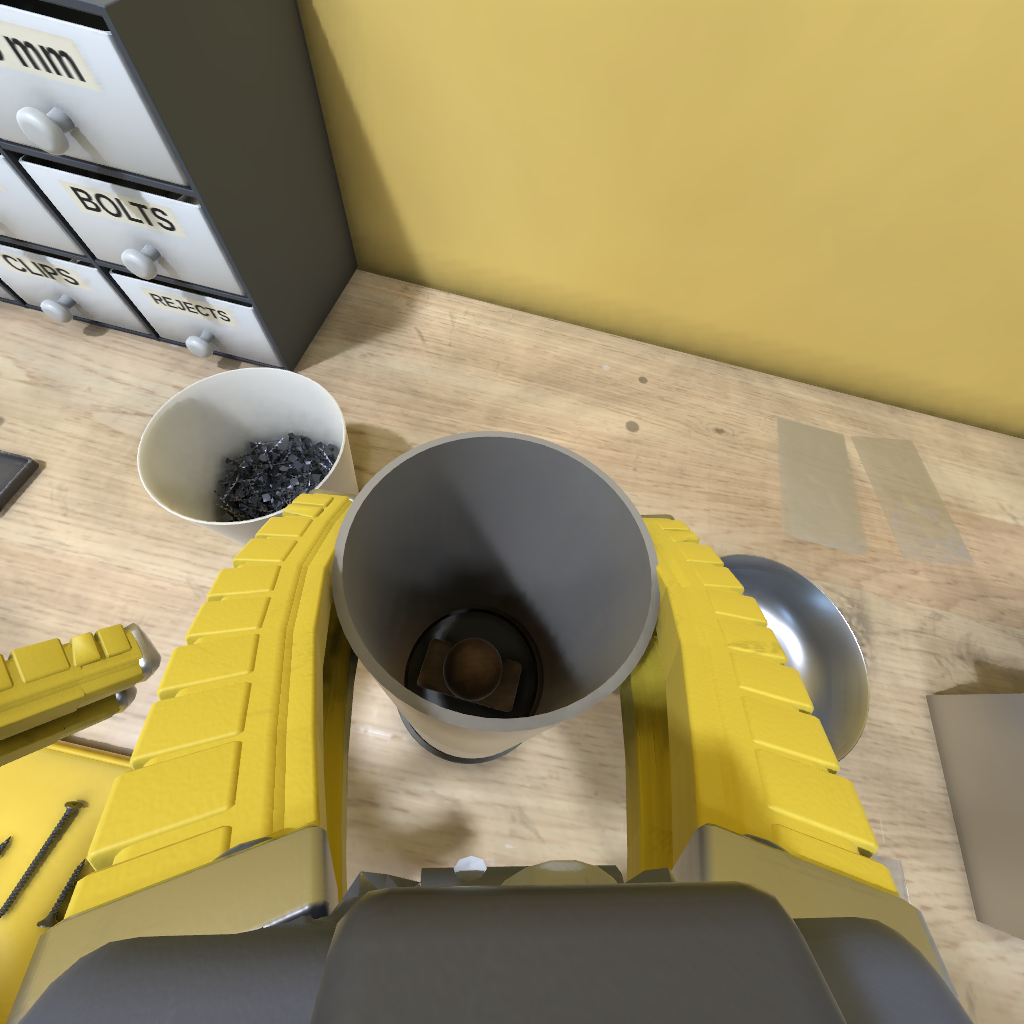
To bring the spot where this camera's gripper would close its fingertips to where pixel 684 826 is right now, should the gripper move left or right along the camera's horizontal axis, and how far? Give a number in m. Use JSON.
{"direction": "right", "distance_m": 0.032}

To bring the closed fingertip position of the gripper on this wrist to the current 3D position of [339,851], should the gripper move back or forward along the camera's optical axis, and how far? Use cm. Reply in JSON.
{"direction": "back", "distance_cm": 7.2}

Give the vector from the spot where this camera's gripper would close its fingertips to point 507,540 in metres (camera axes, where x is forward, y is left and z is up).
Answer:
(0.046, -0.004, 0.004)

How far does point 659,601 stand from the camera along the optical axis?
10.9cm

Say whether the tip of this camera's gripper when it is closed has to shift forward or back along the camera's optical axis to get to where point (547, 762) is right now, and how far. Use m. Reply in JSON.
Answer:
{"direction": "forward", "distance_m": 0.113}

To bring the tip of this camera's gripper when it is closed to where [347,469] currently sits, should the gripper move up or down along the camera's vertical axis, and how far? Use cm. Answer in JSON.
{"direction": "up", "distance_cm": 4.5}

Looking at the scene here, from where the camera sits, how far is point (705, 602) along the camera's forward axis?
0.327 feet

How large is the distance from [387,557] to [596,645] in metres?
0.08

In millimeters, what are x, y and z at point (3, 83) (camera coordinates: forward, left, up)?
(206, 259, 218)

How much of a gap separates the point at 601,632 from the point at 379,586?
8.4cm

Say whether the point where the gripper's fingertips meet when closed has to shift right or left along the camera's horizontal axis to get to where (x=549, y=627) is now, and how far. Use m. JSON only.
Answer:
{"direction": "right", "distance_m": 0.027}

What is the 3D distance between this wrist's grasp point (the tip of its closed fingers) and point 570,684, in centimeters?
6.6

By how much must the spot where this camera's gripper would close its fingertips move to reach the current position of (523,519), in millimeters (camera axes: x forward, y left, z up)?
(28, -11, 14)

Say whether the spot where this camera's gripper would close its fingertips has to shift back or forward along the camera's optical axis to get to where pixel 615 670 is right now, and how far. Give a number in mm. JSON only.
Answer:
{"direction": "back", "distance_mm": 45}

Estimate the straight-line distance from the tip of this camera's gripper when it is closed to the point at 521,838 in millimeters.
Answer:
200

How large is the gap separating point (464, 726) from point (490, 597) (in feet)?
0.55

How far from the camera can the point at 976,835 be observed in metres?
0.26

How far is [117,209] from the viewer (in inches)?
10.03

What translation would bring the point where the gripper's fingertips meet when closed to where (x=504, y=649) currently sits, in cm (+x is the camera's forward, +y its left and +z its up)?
(13.6, -0.1, -7.8)

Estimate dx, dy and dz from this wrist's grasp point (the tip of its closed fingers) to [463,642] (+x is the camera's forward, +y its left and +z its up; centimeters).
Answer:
(6.7, 1.9, -5.1)
